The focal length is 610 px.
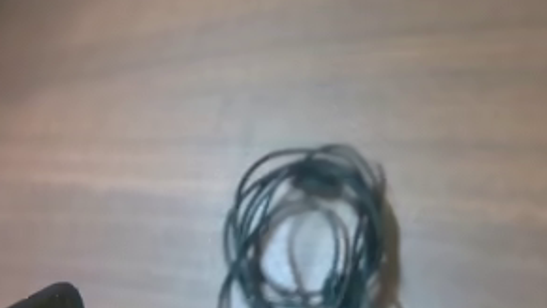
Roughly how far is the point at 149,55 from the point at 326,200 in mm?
308

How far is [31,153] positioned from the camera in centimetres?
71.8

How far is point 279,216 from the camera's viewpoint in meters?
0.485

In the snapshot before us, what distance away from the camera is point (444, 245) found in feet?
1.299

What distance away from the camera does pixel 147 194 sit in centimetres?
58.2

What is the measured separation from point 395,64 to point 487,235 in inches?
6.56

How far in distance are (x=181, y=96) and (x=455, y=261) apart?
0.334 meters

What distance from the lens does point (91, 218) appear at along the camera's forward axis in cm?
61.1

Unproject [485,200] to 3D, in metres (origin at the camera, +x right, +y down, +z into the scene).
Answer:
(0.141, 0.031, 0.392)

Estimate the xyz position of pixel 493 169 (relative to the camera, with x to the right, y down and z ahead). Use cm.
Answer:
(14.9, 1.1, 39.7)

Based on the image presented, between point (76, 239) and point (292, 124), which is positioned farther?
point (76, 239)

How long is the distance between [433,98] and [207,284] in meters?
0.225

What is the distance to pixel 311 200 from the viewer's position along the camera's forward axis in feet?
1.557

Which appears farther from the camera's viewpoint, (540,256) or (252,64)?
(252,64)

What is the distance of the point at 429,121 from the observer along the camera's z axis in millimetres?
442

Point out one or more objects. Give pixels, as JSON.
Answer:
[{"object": "cables", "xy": [314, 275]}]

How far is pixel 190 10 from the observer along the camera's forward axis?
2.223 feet

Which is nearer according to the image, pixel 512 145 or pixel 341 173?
pixel 512 145
